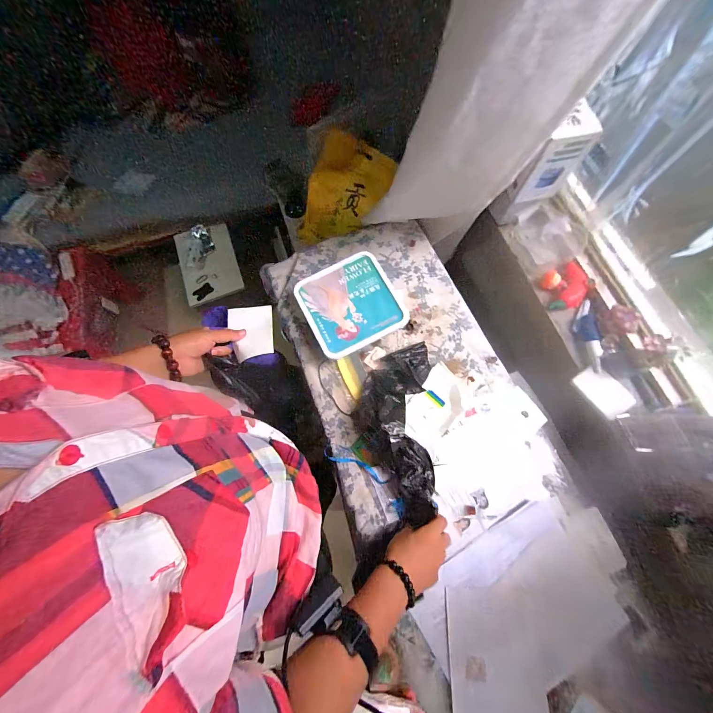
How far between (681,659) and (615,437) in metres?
0.322

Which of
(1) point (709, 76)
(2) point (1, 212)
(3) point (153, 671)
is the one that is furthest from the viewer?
(2) point (1, 212)

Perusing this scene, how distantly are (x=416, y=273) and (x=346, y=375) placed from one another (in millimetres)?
298

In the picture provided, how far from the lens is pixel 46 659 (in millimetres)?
137

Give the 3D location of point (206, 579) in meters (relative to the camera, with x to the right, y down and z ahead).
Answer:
(-0.107, 0.158, 0.216)

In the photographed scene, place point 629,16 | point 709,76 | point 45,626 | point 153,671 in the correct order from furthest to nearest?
point 709,76 > point 629,16 > point 153,671 > point 45,626

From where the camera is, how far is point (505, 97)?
0.369 metres

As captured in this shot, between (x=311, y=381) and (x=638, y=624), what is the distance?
2.281 feet

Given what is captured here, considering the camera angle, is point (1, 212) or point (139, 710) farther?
point (1, 212)

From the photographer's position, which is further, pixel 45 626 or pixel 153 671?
pixel 153 671

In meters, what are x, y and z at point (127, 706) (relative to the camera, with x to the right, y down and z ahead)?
(-0.117, 0.179, 0.155)

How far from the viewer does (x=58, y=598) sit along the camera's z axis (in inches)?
5.81

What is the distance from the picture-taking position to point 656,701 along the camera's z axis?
0.443 meters

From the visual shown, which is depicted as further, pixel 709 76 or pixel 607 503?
pixel 607 503

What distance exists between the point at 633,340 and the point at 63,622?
0.766 meters

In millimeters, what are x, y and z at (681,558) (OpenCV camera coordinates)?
(525, 326, 490)

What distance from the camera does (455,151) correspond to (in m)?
0.460

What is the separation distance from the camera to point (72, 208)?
1.173 metres

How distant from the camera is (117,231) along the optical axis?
1.229m

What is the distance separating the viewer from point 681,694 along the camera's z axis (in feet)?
1.434

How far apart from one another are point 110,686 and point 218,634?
0.214 feet

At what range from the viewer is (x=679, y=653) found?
18.04 inches

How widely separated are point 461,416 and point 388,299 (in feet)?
0.922
